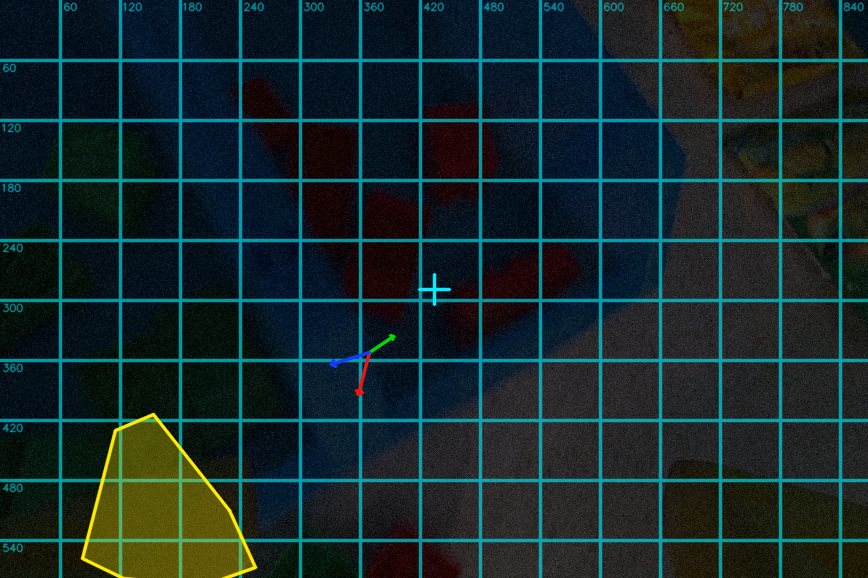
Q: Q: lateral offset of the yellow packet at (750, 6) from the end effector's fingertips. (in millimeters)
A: 199 to the right
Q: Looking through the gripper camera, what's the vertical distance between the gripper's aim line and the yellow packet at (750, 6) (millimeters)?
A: 57 up
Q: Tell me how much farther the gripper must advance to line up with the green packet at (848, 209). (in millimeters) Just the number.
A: 261
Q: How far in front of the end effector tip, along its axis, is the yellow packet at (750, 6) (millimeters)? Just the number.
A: 377
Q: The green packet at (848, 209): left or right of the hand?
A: right
